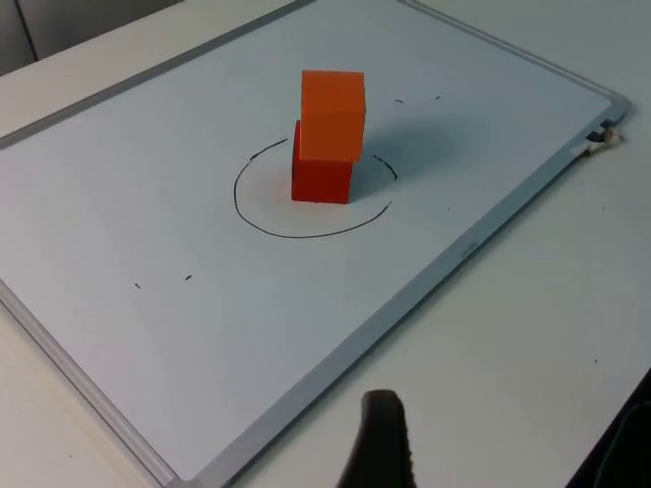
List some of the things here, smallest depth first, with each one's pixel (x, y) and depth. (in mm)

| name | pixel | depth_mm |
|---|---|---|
| orange cube | [333, 103] | 474 |
| whiteboard | [154, 242] | 510 |

